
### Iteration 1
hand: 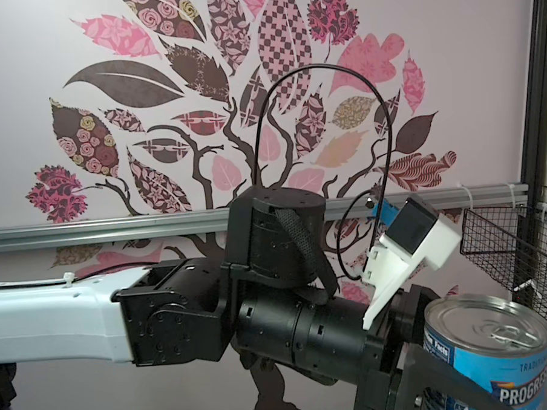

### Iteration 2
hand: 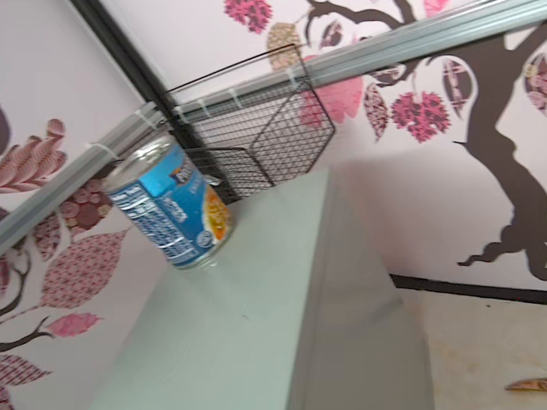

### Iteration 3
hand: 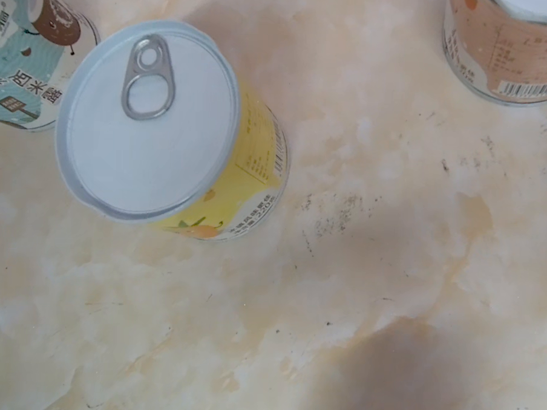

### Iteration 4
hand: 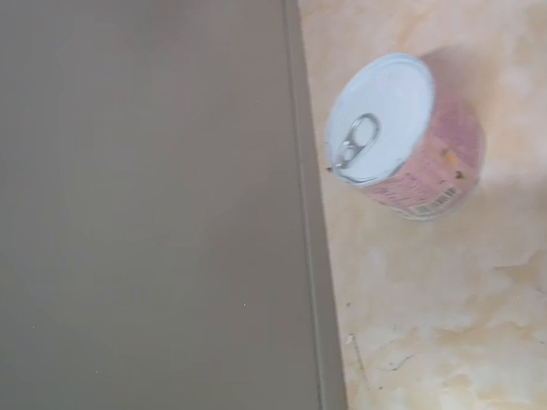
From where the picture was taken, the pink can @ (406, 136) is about 8 inches away.
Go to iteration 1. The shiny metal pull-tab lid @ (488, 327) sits 10 inches from the camera.
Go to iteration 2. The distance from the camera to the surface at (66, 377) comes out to 29 inches.
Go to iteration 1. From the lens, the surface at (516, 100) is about 27 inches away.
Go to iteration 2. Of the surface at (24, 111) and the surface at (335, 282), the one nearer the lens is the surface at (335, 282).
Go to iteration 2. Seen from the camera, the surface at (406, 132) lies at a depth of 23 inches.
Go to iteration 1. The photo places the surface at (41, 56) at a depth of 26 inches.
